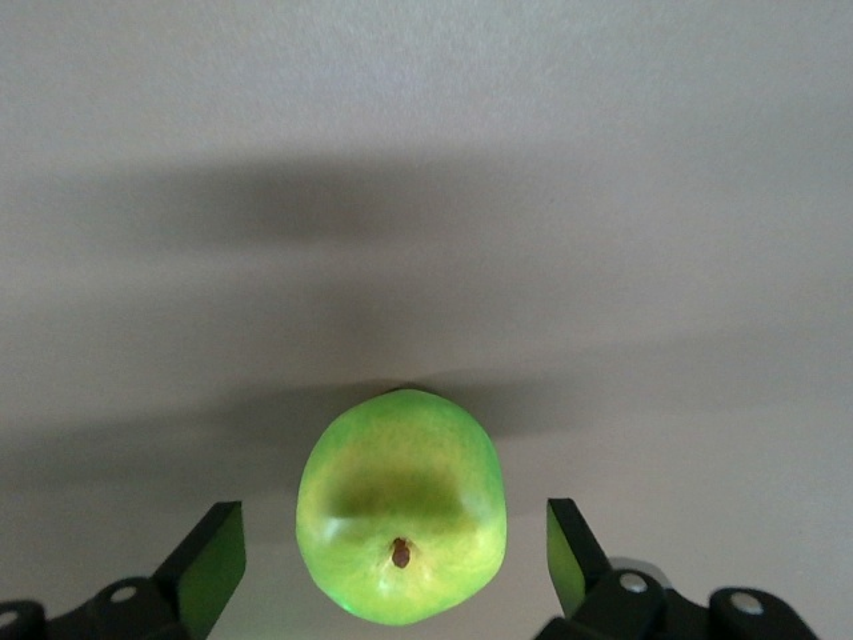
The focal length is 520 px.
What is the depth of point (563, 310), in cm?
21.2
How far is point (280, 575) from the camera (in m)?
0.26
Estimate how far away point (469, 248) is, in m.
0.20
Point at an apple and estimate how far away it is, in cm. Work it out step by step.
Position in the image: (401, 503)
Edge pixels: (352, 410), (450, 607)
Apparent span = sqrt((450 - 352)^2 + (607 - 410)^2) = 220 px
True span ≈ 7.9 cm
Depth = focal length * true span / apparent span = 520 * 7.9 / 220 = 18.7 cm
